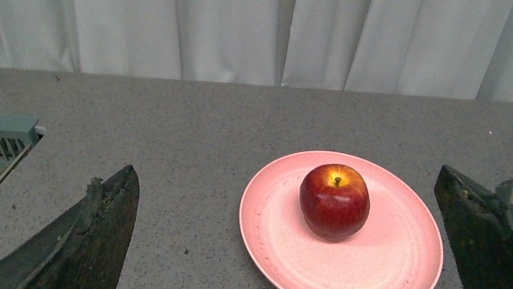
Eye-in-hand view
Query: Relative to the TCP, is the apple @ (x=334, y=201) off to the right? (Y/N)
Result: Y
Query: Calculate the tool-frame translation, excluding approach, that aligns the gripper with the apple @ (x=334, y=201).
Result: Shift 7.8 centimetres right and 20.1 centimetres down.
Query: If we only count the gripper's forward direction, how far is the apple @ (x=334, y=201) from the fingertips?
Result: Around 19.7 centimetres forward.
